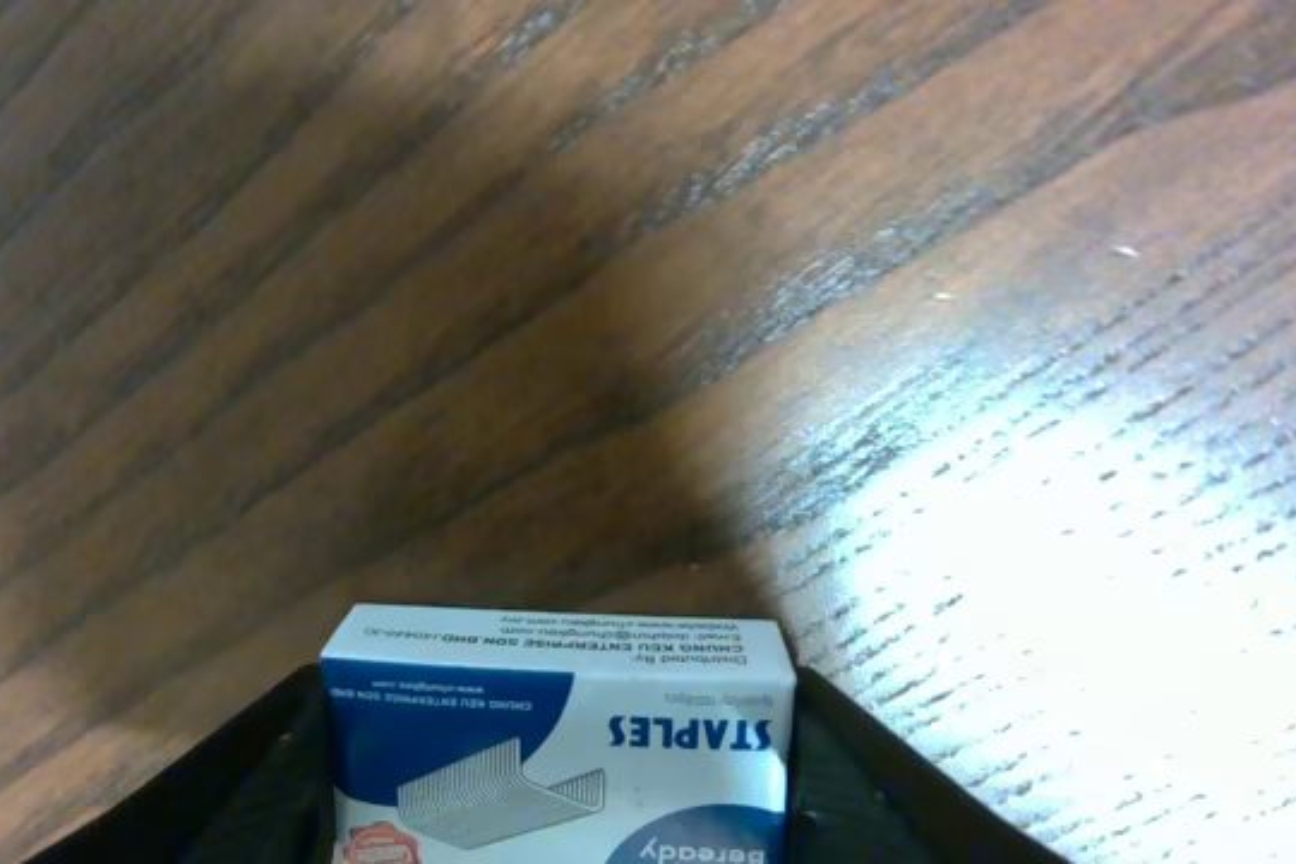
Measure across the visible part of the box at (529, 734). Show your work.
True size ≈ 4.8 cm
Opposite edges: (334, 734), (788, 734)
Apparent size = 788 - 334 = 454 px
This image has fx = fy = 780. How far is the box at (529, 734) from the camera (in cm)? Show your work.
Distance = focal length × true size / apparent size = 780 × 4.8 / 454 = 8.2 cm
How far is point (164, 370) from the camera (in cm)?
9.2
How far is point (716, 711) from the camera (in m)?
0.081
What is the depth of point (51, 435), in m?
0.096
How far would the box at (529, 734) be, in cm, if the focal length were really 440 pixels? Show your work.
Distance = focal length × true size / apparent size = 440 × 4.8 / 454 = 4.7 cm
